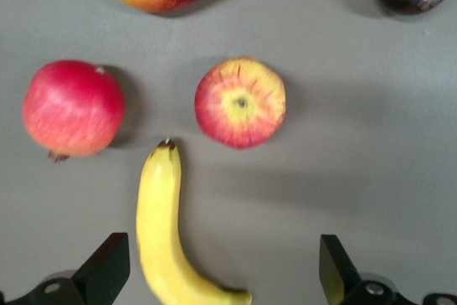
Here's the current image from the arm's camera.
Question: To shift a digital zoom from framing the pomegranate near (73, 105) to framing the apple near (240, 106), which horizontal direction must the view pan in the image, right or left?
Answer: Right.

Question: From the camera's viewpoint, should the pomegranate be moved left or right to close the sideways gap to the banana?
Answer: Right.

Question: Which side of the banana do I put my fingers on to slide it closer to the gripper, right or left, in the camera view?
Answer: Left.

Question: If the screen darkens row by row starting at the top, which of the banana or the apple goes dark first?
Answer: The apple.

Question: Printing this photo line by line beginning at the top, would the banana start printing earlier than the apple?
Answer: No.

